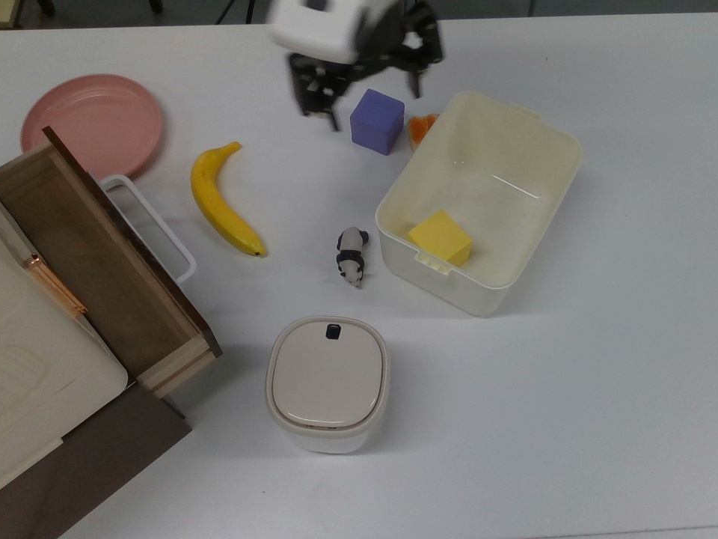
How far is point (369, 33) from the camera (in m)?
0.547
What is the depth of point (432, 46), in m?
0.630
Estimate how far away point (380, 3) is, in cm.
51.0
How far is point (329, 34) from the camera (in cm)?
48.4
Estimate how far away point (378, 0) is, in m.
0.506
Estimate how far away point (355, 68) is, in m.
0.604
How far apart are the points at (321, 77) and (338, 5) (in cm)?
15.7
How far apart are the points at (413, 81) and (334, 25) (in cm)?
19.8
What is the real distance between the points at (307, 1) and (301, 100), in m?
0.141
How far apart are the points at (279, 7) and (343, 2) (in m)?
0.049
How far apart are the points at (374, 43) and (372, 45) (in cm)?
0.2
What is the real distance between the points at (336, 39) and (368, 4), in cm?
4.0
